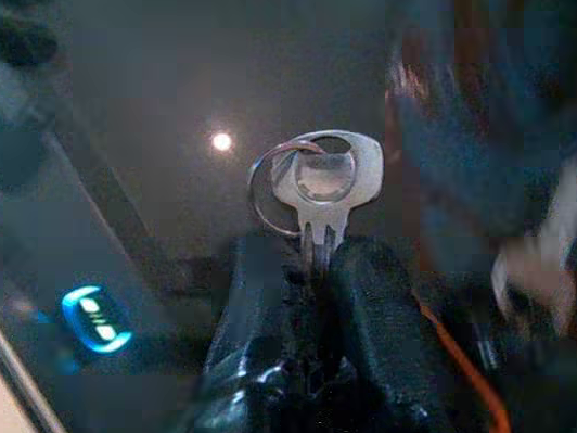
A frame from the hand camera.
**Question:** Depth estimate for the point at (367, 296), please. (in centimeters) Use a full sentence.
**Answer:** The point at (367, 296) has a depth from the camera of 7.1 centimeters.

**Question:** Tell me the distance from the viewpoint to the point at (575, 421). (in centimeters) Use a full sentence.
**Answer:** The z-distance from the camera to the point at (575, 421) is 10.8 centimeters.

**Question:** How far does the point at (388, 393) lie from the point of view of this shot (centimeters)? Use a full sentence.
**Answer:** The point at (388, 393) has a depth from the camera of 5.8 centimeters.

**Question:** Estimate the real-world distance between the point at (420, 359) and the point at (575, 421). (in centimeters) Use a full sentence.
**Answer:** The estimated distance from the point at (575, 421) to the point at (420, 359) is 7.6 centimeters.

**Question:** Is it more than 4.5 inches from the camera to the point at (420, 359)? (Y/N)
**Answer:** N

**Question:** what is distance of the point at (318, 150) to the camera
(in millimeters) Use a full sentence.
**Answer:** The z-distance from the camera to the point at (318, 150) is 109 millimeters.

